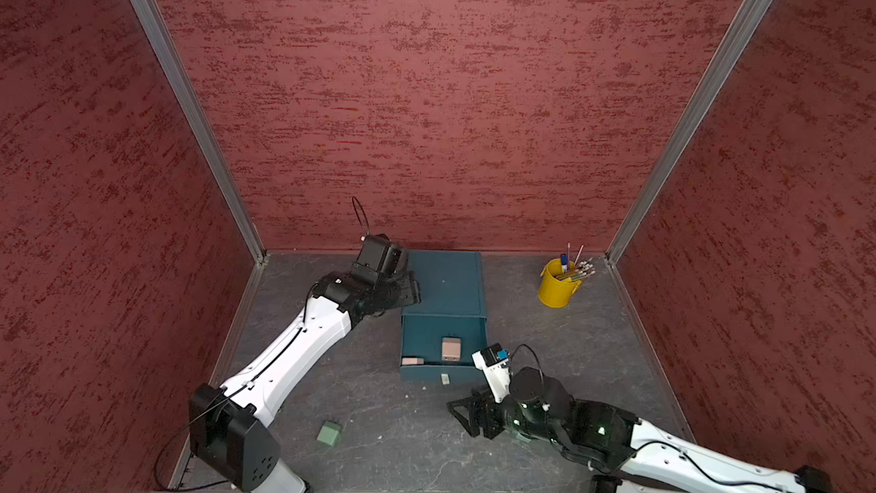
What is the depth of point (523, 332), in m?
1.046
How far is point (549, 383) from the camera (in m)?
0.519
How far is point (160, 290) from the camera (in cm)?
79.8
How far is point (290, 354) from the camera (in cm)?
47.8
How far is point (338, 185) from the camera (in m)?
1.070
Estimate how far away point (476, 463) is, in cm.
82.5
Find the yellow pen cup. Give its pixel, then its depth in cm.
(555, 292), 105.9 cm
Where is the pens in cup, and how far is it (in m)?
(578, 268), 0.968 m
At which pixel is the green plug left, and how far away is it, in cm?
(330, 433), 84.2 cm
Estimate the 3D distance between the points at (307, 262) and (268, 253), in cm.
15.3
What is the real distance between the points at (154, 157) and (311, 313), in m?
0.575
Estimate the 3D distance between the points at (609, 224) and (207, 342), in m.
1.238
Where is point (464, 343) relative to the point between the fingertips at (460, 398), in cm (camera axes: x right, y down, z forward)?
2.1, -8.9, 12.3
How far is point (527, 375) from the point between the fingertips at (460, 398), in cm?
20.1
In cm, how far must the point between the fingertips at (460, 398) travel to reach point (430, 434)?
20.7
